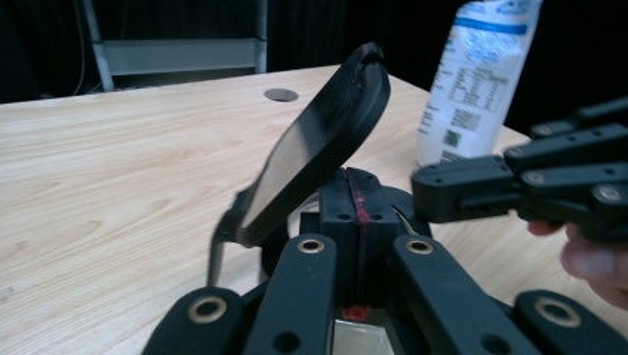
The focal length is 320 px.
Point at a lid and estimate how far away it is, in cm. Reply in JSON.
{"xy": [319, 151], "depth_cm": 8.2}
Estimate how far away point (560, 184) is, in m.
0.12
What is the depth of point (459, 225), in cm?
27.9
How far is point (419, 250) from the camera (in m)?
0.07
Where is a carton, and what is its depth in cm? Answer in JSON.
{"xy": [477, 82], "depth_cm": 26.4}
